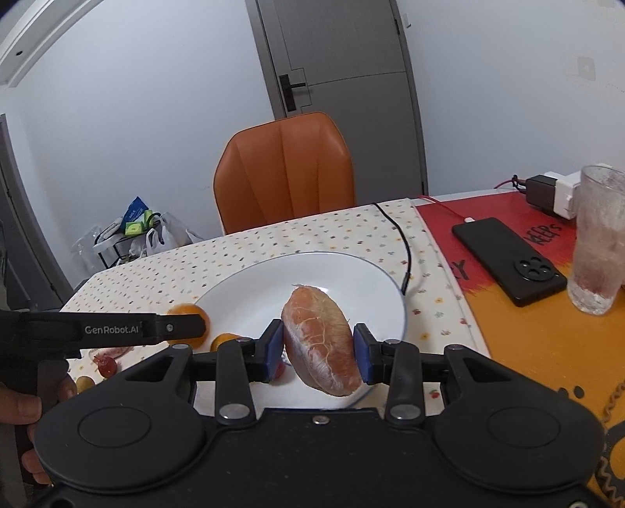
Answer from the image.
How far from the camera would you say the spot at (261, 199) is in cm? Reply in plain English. Maybe 98.4 centimeters.
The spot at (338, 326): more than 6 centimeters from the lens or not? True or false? True.
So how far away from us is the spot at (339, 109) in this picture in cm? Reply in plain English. Roughly 161.7 centimeters.
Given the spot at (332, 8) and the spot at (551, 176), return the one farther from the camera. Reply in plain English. That would be the spot at (332, 8).
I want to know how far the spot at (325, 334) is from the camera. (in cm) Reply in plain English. Approximately 12.1 centimeters.
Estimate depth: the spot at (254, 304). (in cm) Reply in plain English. Roughly 30.2 centimeters from the viewpoint.
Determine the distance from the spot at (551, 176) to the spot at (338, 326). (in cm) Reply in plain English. They're about 43.3 centimeters apart.
